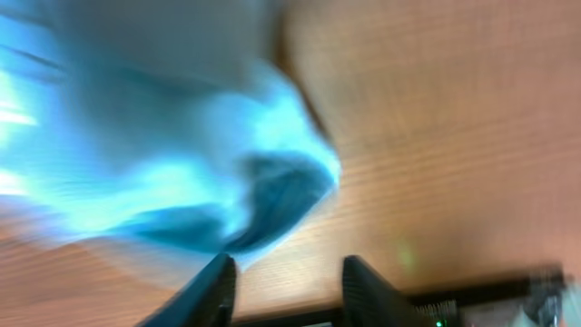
Query: Looking at this photo, what's the depth of the surface at (x=294, y=232), in inches? No need to be exact.
Result: 9 inches.
Query: Looking at this photo, what's the depth of the surface at (x=512, y=236), in inches? No need to be exact.
Result: 10 inches.
Query: Looking at this photo, what's the depth of the surface at (x=524, y=140), in inches? No need to be exact.
Result: 7 inches.
Query: Looking at this photo, what's the depth of the surface at (x=493, y=246), in inches? No need to be exact.
Result: 11 inches.
Query: Looking at this photo, what's the depth of the surface at (x=202, y=133), in inches? No need to be exact.
Result: 6 inches.
Query: Looking at this photo, what's the depth of the surface at (x=241, y=88), in inches? No need to be exact.
Result: 6 inches.
Query: From this vantage point, how far off is the surface at (x=428, y=125), in inches? No need to be exact.
Result: 7 inches.
